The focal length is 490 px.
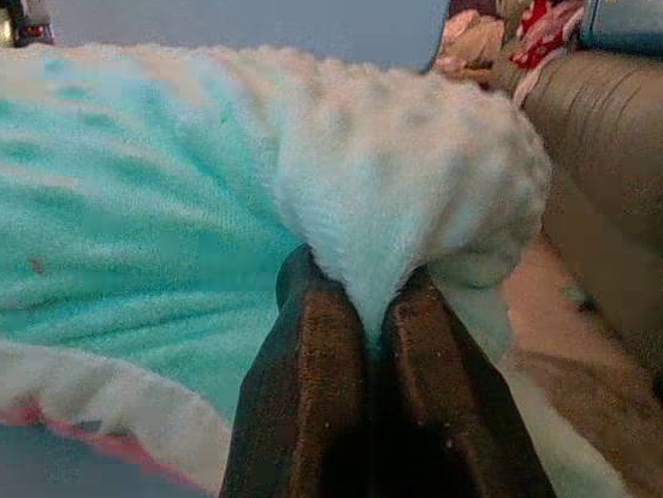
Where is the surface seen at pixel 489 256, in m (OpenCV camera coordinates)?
(0.035, 0.002, 0.110)

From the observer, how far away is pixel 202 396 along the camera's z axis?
3.97 inches

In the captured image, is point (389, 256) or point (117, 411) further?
point (117, 411)

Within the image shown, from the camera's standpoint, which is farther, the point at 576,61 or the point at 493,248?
the point at 576,61

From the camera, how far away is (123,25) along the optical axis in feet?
1.349

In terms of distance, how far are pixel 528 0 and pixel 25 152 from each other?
1.431 m

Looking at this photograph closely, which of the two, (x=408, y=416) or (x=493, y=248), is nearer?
(x=408, y=416)

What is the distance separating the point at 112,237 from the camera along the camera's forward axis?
3.96 inches

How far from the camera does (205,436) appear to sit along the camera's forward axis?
99 mm

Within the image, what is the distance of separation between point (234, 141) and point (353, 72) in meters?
0.048

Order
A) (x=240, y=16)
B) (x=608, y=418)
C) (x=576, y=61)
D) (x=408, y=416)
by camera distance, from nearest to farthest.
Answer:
(x=408, y=416) < (x=240, y=16) < (x=608, y=418) < (x=576, y=61)

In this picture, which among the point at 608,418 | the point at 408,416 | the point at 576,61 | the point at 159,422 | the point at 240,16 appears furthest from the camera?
the point at 576,61

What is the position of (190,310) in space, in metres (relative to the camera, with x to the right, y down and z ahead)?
(-0.031, 0.013, 0.105)

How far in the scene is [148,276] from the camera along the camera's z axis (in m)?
0.104

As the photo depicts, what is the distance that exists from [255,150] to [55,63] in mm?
67

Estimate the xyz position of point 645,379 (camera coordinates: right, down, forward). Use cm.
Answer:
(50.1, 20.8, 81.4)

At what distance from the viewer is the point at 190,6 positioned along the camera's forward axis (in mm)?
395

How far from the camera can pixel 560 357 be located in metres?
0.848

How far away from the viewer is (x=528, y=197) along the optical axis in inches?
4.36

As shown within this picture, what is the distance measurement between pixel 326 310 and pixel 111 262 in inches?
2.22

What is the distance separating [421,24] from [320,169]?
32.9 cm

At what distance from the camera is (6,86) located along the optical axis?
10.9 cm

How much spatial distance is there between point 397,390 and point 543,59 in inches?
49.71
